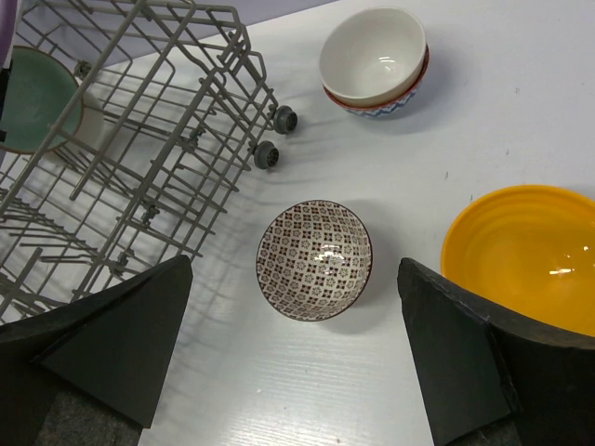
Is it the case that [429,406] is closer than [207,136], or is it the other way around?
[429,406]

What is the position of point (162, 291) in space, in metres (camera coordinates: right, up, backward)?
(-0.047, -0.023, -0.121)

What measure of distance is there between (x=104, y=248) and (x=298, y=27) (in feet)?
1.364

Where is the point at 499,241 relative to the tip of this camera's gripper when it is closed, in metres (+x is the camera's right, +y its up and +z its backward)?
(0.169, 0.002, -0.155)

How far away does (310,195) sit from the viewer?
435 millimetres

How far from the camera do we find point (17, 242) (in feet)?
1.839

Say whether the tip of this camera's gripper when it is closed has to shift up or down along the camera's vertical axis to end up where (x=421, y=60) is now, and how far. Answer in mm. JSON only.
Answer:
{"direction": "up", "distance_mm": 177}

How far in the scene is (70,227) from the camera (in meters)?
0.535

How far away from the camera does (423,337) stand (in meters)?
0.116

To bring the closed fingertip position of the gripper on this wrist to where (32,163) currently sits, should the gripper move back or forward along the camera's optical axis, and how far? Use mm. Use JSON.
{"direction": "forward", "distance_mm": 98}

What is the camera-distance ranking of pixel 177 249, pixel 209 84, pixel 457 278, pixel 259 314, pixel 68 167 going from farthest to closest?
1. pixel 68 167
2. pixel 177 249
3. pixel 259 314
4. pixel 209 84
5. pixel 457 278

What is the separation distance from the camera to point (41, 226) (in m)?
0.573

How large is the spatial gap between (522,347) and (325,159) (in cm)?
39.3

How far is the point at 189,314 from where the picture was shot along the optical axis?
17.43 inches

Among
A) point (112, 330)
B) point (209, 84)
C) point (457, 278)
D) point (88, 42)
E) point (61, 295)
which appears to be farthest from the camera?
point (88, 42)

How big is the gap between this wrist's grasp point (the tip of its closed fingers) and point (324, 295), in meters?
0.223

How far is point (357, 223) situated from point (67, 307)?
27.1 cm

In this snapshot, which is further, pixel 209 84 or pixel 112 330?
pixel 209 84

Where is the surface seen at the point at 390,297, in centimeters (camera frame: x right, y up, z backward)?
(8.6, -7.7, -36.4)

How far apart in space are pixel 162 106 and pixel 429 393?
0.567m

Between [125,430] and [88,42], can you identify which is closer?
[125,430]

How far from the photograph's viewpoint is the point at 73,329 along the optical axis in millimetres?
78

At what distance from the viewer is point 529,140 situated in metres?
0.364

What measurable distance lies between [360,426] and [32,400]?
329mm

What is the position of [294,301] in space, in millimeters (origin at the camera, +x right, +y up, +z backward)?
(-10, -78, -353)

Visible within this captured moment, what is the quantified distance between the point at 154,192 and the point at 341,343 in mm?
316

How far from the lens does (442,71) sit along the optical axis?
0.426 m
